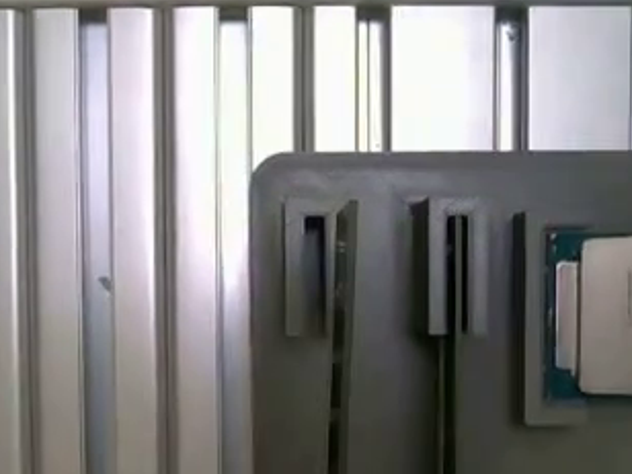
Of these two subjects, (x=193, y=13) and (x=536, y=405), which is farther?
(x=193, y=13)

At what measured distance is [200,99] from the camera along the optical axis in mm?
238

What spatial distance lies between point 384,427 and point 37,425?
0.101 m

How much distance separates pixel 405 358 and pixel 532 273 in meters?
0.041

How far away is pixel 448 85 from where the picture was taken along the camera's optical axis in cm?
24.1

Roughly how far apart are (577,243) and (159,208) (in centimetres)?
11.6

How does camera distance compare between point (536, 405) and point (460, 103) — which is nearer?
point (536, 405)

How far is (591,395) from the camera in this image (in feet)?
0.715

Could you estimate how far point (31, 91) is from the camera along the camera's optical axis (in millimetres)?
236

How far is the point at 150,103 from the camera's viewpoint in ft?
0.779

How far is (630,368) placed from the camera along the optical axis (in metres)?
0.215

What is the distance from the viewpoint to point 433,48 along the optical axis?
0.241 metres

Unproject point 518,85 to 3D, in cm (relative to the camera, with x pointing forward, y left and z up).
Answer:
(24.4, -5.8, 4.3)

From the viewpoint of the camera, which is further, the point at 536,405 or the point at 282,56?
the point at 282,56

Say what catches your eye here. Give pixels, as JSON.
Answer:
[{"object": "ram", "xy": [333, 419]}]

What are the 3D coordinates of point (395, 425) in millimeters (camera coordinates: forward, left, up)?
(223, -22, -53)

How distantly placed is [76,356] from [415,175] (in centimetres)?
11.0

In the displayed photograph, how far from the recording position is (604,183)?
0.231 m
